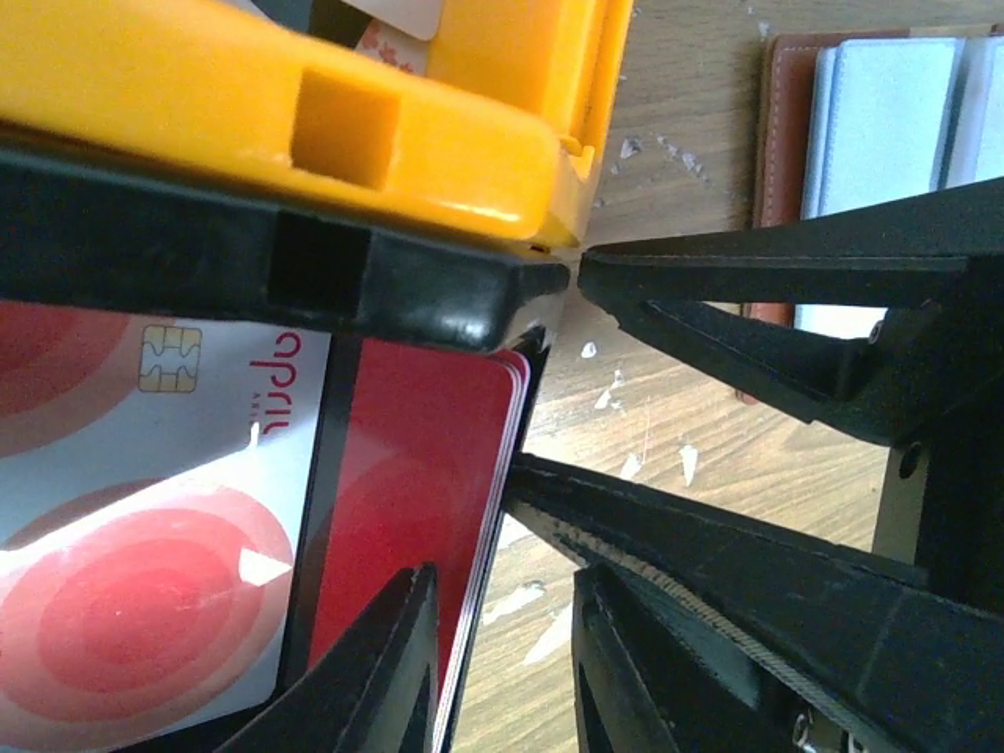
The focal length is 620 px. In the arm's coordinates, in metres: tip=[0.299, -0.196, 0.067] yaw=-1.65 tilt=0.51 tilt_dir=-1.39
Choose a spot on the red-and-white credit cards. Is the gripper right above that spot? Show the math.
Red-and-white credit cards: pixel (141, 518)
Where the gripper would land: (485, 581)
Gap right in the image: about -0.049 m
Gap up in the image: about 0.007 m
Image right, in the arm's axes = (cos(yaw), sin(yaw)) = (cos(-1.65), sin(-1.65)) = (-0.079, -0.997)
Image up, in the arm's axes = (-sin(yaw), cos(yaw)) = (0.997, -0.079)
Move = gap right * image right + gap up * image up = -0.049 * (-0.079, -0.997) + 0.007 * (0.997, -0.079) = (0.011, 0.048) m
Goal = tip + move = (0.299, -0.196) + (0.011, 0.048) = (0.310, -0.148) m
Length of the move = sqrt(0.011^2 + 0.048^2) = 0.049 m
Lined up (within 0.02 m)? 0.049 >= 0.02, so no
